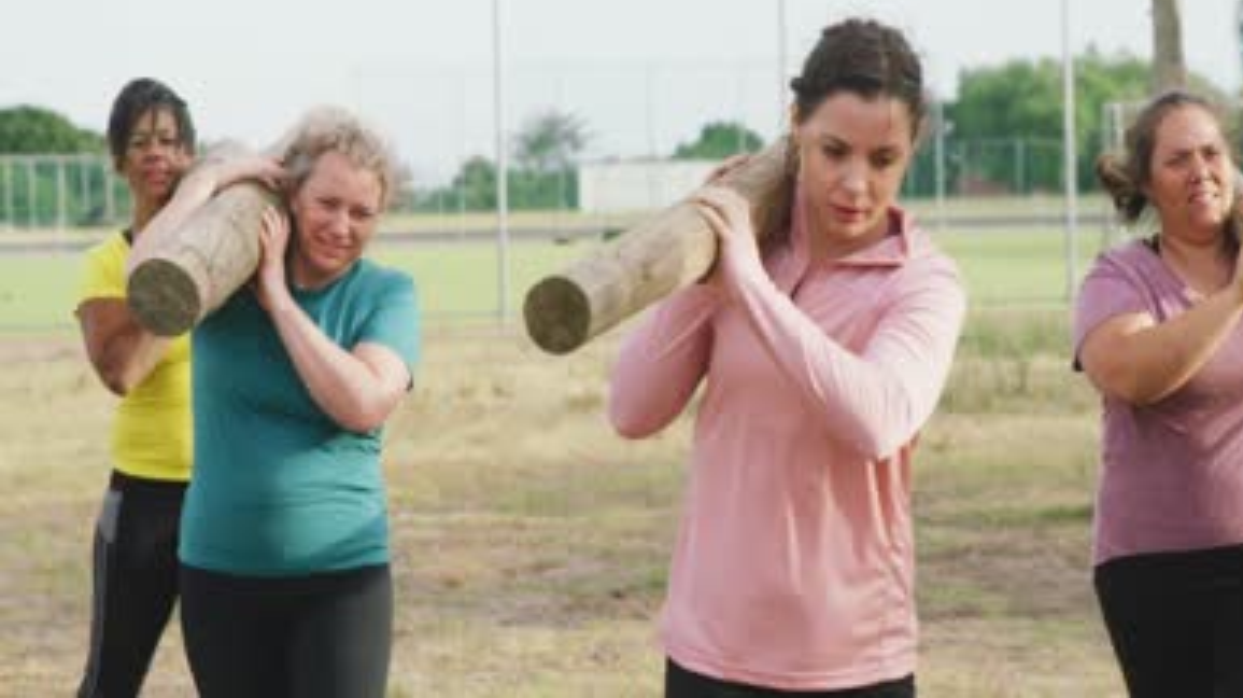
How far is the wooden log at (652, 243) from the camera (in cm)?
502.4
